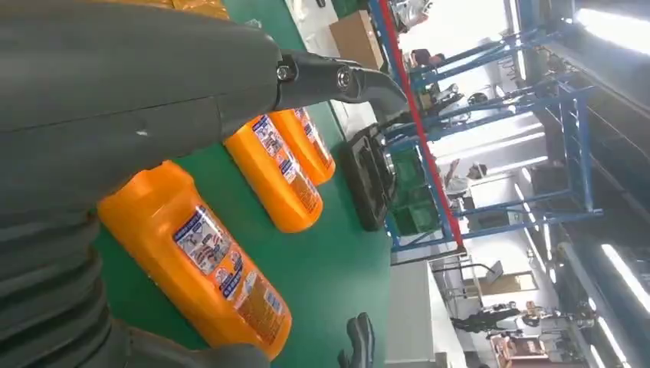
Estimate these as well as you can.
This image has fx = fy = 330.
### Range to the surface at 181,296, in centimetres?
24.7

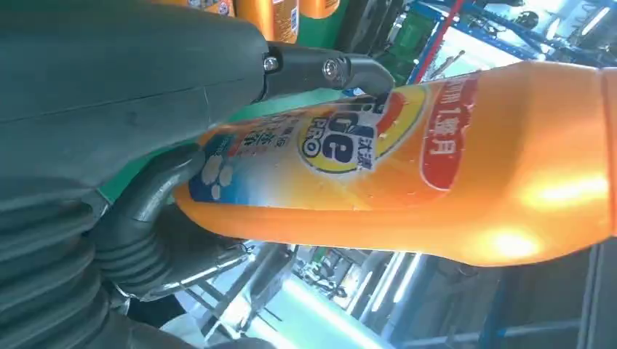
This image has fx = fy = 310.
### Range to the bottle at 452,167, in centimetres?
11.8

